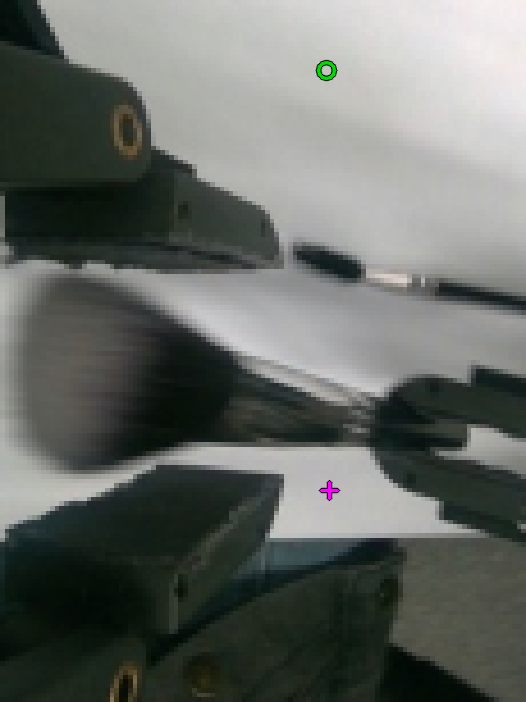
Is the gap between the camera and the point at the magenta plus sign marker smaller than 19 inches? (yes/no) Yes
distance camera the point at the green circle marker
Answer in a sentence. The camera is 7.8 inches from the point at the green circle marker.
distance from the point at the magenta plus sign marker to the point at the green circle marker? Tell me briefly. 5.6 inches or so.
